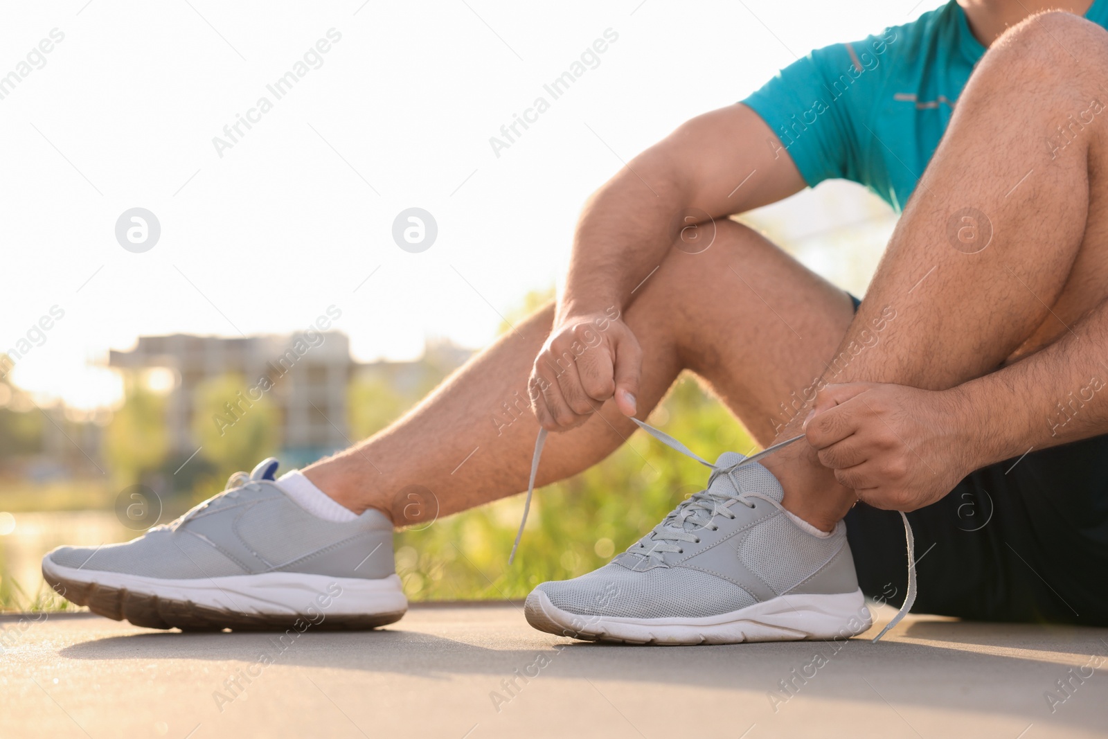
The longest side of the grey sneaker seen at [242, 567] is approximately 29.8cm.
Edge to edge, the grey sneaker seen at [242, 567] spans 13.0cm.
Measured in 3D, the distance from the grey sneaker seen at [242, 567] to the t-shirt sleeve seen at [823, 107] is 69.1cm.
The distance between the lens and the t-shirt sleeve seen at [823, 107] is 126.5cm.
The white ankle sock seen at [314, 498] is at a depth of 114.3cm.
